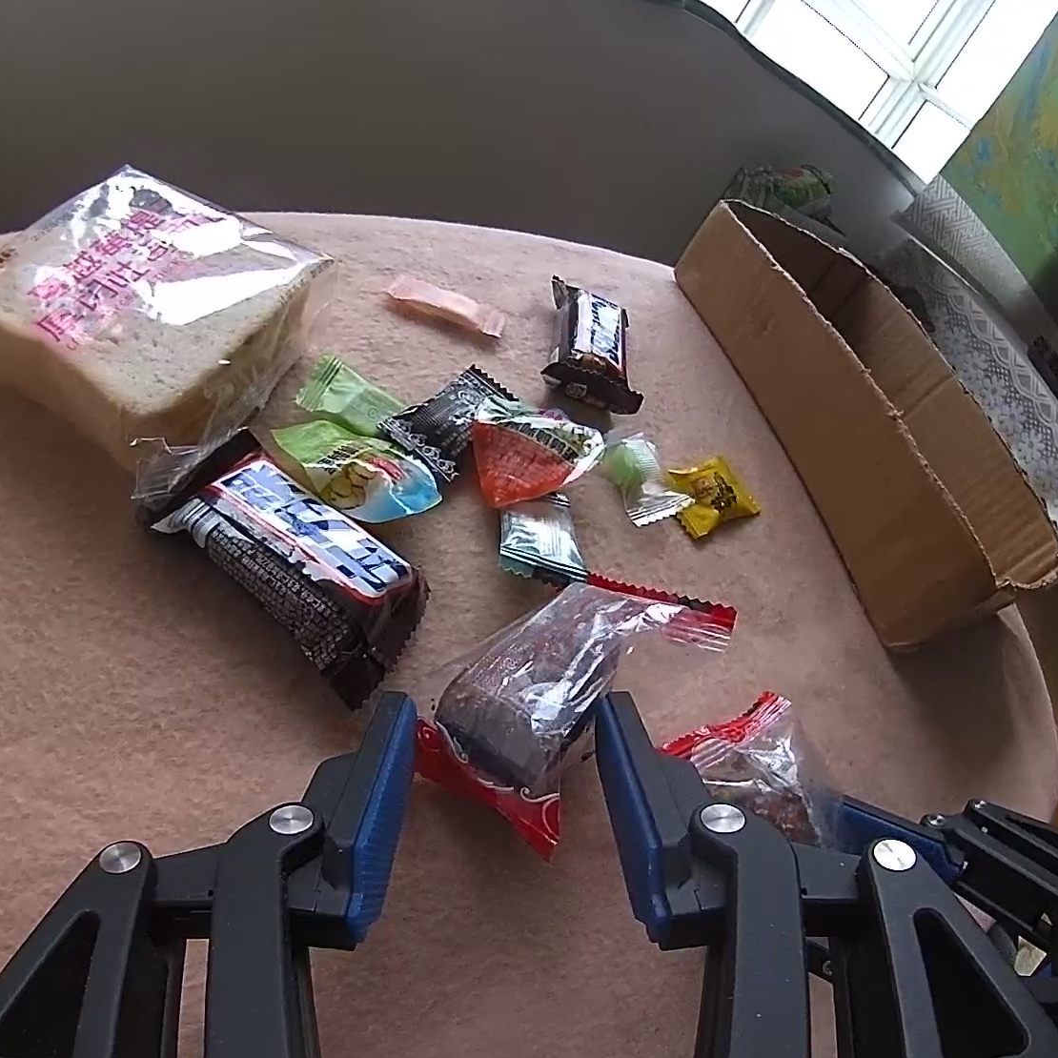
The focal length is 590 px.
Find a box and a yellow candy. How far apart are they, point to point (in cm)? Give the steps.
Box: at (927, 506), depth ≈ 18.0 cm
Yellow candy: at (721, 498), depth ≈ 20.7 cm
Gap in the image plane ≈ 8.0 cm
Depth gap = 20.7 − 18.0 = 2.7 cm
Distance = √(gap in the image plane² + depth gap²) = √(8.0² + 2.7²) = 8.4 cm
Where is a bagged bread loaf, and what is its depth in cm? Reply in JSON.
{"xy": [144, 313], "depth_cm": 12.9}
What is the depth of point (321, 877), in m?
0.070
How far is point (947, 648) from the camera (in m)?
0.231
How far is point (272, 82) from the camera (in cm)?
42.9
